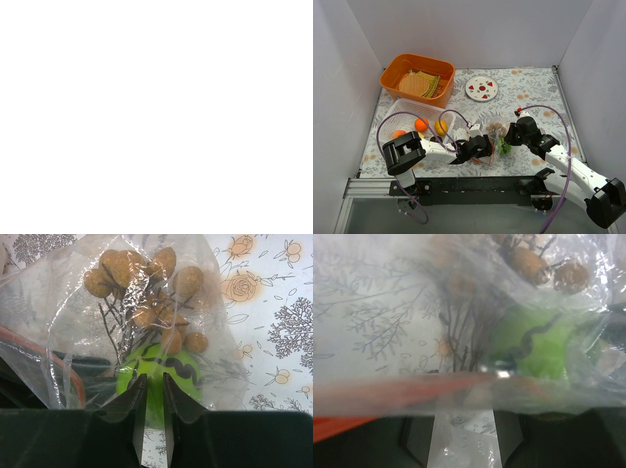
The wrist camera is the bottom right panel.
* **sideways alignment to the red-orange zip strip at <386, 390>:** left: 0.054 m
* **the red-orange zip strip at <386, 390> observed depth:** 0.134 m
